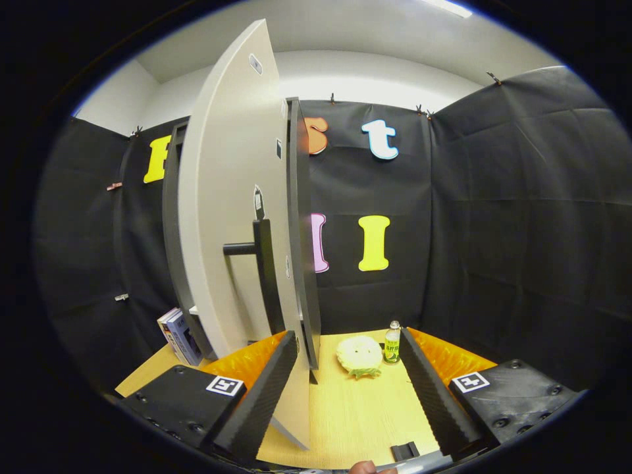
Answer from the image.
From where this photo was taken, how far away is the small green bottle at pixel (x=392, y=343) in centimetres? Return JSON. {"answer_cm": 60.6}
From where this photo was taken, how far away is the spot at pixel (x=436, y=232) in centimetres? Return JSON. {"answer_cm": 102.3}
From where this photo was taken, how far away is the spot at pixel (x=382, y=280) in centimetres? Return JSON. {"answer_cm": 105.8}
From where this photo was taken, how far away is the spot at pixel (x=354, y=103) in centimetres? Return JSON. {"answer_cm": 97.3}
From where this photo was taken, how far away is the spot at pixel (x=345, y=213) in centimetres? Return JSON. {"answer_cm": 101.9}
